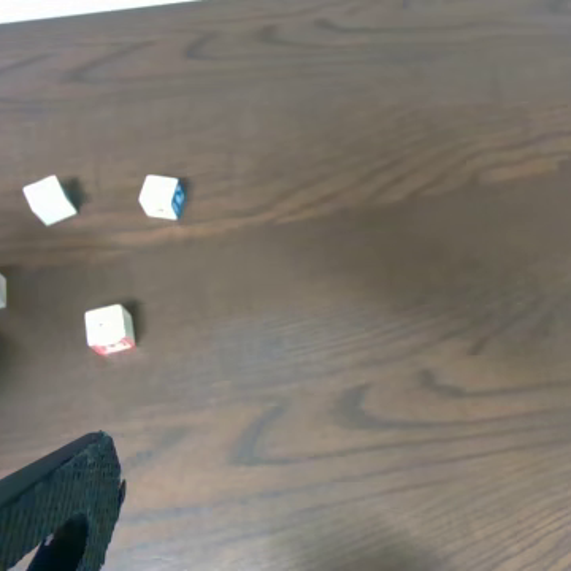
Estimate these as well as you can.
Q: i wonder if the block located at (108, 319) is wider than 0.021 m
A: yes
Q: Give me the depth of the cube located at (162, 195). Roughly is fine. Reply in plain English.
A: 0.49 m from the camera.
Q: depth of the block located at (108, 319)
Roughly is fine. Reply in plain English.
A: It's about 0.44 m away.
